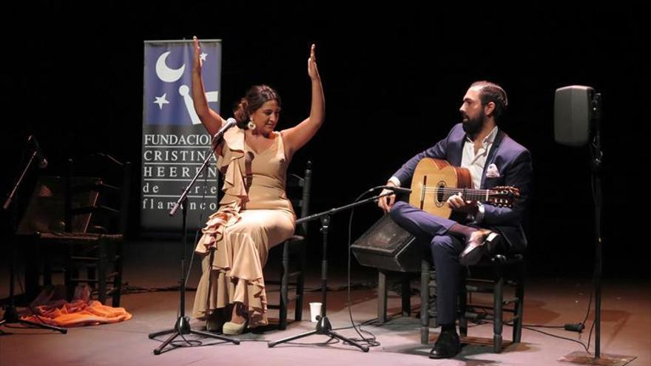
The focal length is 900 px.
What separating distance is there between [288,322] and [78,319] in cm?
129

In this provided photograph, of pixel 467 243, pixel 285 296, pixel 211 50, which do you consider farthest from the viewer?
pixel 211 50

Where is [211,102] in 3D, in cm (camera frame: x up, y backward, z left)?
(73, -815, 103)

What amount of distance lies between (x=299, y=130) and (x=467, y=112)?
1.14m

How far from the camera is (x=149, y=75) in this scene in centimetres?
857

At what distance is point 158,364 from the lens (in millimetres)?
4336

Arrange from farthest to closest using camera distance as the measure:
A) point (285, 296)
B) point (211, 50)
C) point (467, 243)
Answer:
point (211, 50) > point (285, 296) > point (467, 243)

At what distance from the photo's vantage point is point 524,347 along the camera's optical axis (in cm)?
485

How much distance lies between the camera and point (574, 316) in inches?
232

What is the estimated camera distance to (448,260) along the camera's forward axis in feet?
15.1

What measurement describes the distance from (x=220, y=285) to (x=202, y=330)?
369 mm

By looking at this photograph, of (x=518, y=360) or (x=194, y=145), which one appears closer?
(x=518, y=360)

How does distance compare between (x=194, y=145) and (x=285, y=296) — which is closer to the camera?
(x=285, y=296)

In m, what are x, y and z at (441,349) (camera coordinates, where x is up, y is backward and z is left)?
(-0.84, -4.54, -0.59)

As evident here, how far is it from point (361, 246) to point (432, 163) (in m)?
0.96

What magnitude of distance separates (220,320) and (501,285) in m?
1.68

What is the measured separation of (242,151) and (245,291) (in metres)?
0.87

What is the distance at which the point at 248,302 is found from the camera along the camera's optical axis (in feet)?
16.8

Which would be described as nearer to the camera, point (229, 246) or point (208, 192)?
point (229, 246)

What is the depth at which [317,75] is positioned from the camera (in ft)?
17.6

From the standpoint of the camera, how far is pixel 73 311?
5.58 m

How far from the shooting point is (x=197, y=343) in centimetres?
488

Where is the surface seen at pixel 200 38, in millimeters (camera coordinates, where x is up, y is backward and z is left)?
(2048, -12641, 1771)
